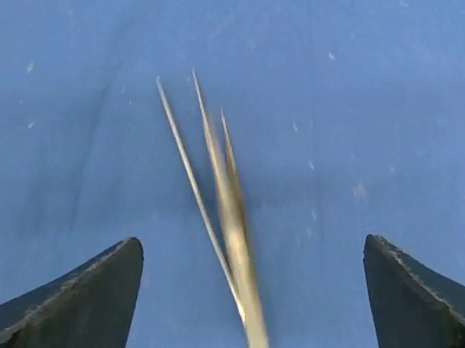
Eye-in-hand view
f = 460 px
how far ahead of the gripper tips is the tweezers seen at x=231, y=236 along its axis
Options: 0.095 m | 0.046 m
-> 0.046 m
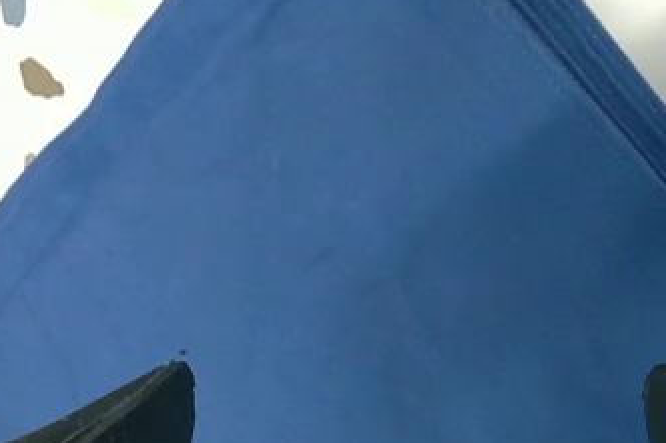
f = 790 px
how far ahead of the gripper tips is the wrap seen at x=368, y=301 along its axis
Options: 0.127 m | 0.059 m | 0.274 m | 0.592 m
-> 0.059 m
